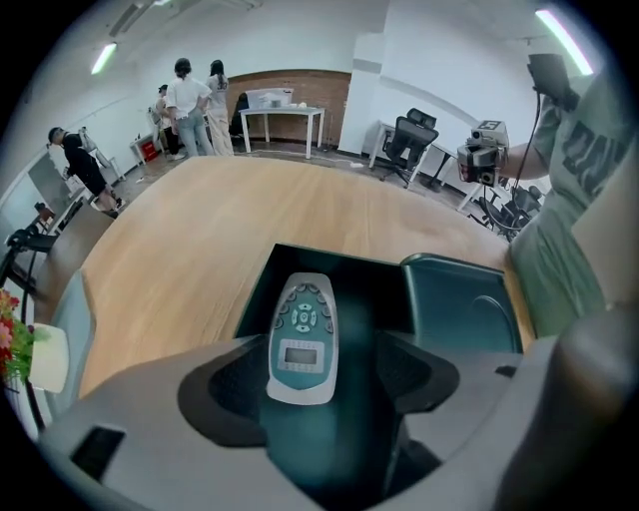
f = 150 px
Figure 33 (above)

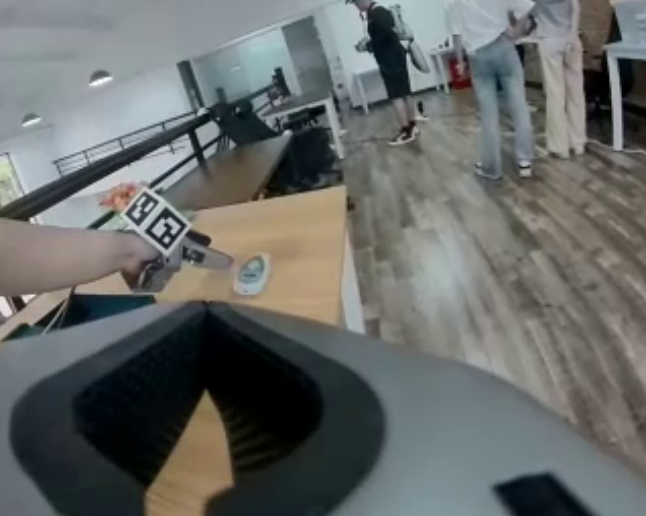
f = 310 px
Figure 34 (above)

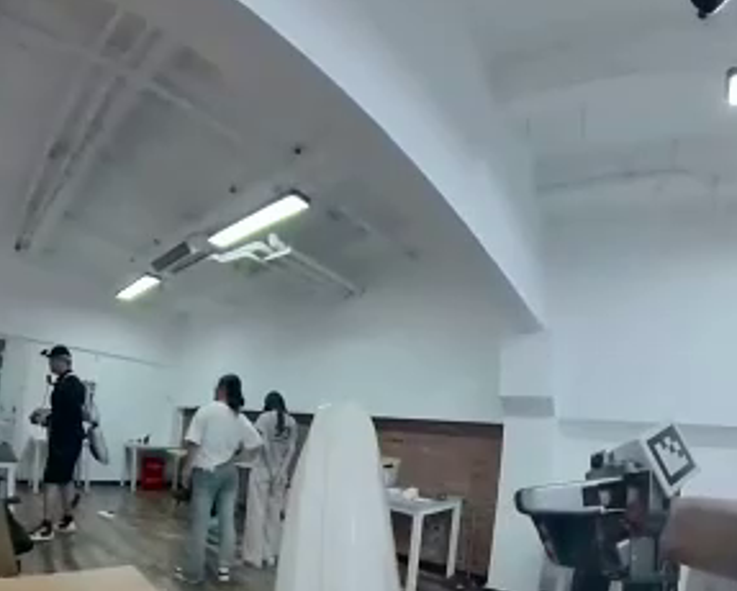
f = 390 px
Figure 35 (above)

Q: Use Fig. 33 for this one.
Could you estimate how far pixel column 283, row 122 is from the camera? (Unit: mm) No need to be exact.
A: 2259
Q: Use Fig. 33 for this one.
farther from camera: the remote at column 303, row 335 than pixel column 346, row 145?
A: nope
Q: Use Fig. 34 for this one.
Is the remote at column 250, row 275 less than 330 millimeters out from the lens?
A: nope
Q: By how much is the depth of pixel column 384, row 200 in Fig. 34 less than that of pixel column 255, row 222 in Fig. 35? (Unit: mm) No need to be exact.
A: 697
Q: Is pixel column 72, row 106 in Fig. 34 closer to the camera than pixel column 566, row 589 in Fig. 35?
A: nope
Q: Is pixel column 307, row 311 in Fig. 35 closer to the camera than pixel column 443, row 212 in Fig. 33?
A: nope
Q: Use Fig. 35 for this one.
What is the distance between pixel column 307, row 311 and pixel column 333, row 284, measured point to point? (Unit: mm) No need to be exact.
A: 671
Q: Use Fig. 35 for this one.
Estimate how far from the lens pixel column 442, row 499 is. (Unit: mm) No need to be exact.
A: 2910
